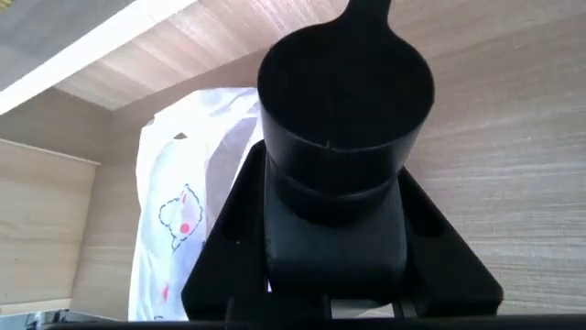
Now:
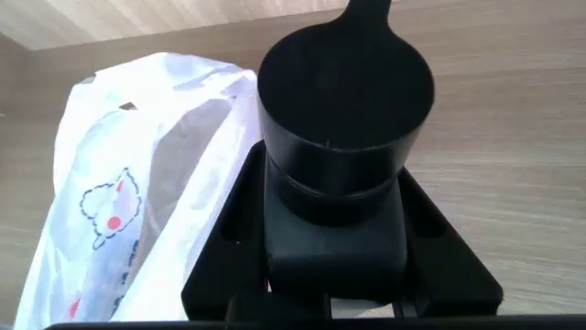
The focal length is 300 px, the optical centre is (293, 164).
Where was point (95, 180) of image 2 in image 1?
[166, 197]
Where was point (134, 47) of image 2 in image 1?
[182, 90]
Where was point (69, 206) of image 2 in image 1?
[151, 218]
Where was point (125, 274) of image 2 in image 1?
hidden
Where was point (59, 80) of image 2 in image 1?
[134, 127]
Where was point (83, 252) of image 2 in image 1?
[166, 251]
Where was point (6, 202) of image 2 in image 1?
[110, 228]
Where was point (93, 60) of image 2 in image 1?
[154, 108]
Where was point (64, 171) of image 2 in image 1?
[145, 192]
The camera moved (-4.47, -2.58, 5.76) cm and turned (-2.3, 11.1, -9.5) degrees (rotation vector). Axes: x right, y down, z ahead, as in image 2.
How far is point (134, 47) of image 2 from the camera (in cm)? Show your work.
Match in image 1: (182, 90)
Lens distortion: small
With the camera's turn undone = (182, 90) rotated by (2.3, -11.1, 9.5) degrees = (125, 45)
Disparity in x = 125 - 134 = -9 px, too small to triangulate
Depth: about 49.1 cm
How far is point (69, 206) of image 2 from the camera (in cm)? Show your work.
Match in image 1: (151, 218)
Lens distortion: small
With the camera's turn undone = (151, 218) rotated by (2.3, -11.1, 9.5) degrees = (66, 179)
Disparity in y = 179 - 206 = -27 px
Pixels from centre = 179 - 164 = 15 px
Depth = (focal length * move down - pixels from centre * move ahead) / disparity = (300 * (-2.58) - 15 * 5.76) / (-27) = (-774 - 86.4) / (-27) = -860.4 / (-27) = 31.9 cm
